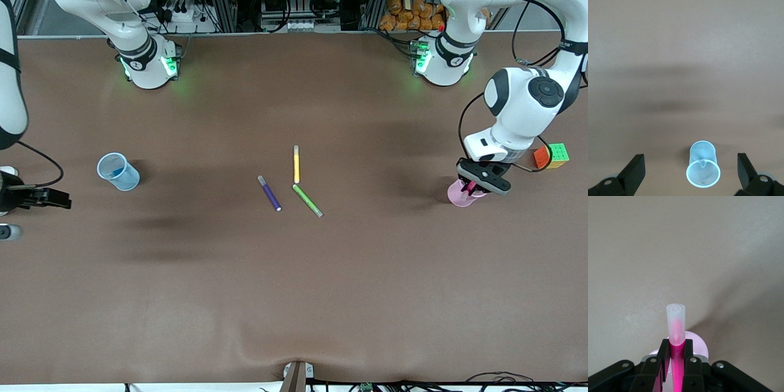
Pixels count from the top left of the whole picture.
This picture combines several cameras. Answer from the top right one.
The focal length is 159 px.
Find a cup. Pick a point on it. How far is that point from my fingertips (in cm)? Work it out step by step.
Where the fingertips would meet: at (691, 156), depth ~ 16.4 cm
Cup: at (703, 169), depth ~ 48.6 cm
Forward = object depth - fingertip depth = 48.6 - 16.4 = 32.2 cm
Right of the fingertips ~ 1.6 cm
Down from the fingertips ~ 15.8 cm
Total distance = sqrt(forward**2 + right**2 + down**2) = sqrt(32.2**2 + 1.6**2 + 15.8**2) = 35.9 cm
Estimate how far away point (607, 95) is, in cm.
45.8
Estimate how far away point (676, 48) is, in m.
0.422
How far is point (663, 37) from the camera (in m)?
0.416
